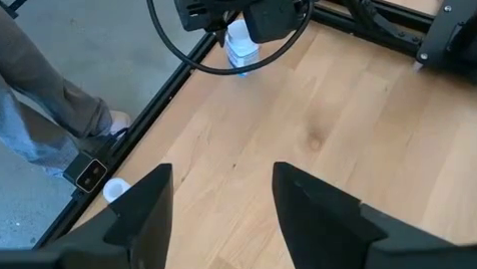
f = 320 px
From the end effector fingertips to the white bottle @ (x=243, y=49) it is 394mm.
